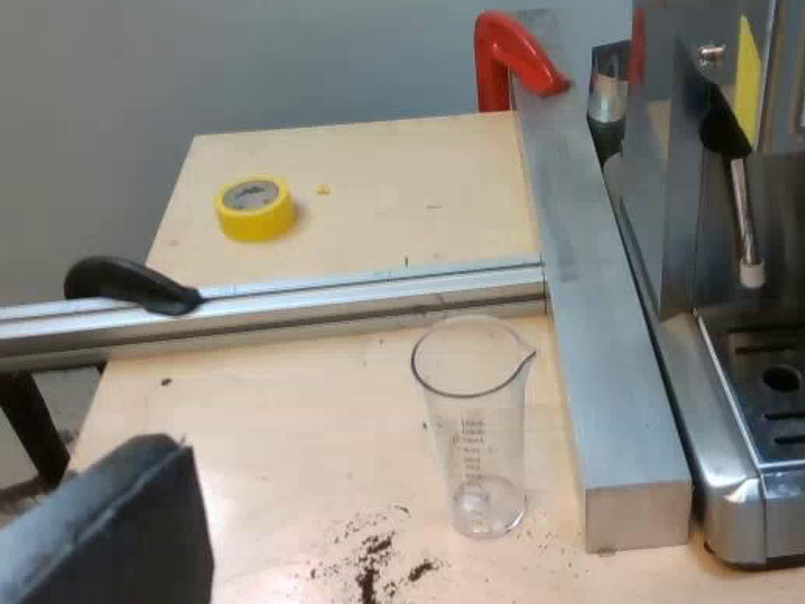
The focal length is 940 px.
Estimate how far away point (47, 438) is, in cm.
66.4
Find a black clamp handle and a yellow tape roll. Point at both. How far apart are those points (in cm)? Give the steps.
Black clamp handle: pixel (133, 285), depth ≈ 61.4 cm
Yellow tape roll: pixel (254, 207), depth ≈ 71.5 cm
Difference across the image ≈ 7.7 cm
Depth difference = 71.5 - 61.4 = 10.1 cm
Distance = √(difference across the image² + depth difference²) = √(7.7² + 10.1²) = 12.7 cm
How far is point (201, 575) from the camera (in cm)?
11.9
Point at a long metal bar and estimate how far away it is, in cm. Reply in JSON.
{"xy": [600, 335], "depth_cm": 53.2}
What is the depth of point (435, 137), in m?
0.815
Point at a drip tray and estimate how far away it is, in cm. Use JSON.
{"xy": [779, 422], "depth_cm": 46.6}
